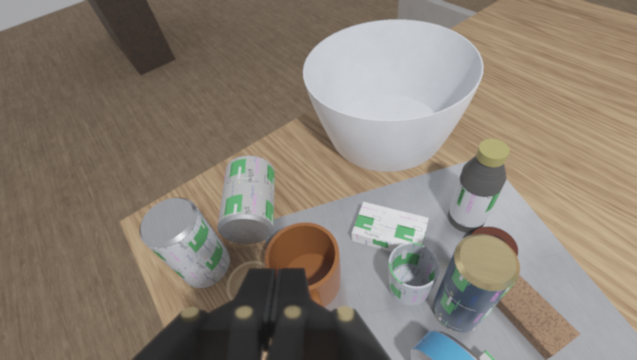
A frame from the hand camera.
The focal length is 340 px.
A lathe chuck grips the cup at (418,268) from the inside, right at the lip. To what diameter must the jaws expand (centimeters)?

5.0

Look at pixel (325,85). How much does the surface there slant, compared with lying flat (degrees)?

76

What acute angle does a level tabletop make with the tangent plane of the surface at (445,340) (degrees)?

37

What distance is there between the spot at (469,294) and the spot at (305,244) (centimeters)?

20.5

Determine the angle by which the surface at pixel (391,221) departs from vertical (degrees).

90

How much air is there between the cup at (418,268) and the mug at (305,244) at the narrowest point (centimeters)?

5.5

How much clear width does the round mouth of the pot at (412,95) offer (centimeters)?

25.1

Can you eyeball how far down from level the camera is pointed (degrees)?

51

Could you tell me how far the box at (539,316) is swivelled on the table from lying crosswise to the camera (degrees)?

61

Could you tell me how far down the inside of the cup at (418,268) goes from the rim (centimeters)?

5.5

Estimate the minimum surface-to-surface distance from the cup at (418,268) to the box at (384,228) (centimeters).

1.1

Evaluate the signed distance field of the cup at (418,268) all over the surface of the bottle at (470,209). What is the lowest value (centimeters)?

8.0

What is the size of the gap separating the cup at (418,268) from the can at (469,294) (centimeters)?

0.5

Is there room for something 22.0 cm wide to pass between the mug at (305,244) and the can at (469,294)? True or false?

False.

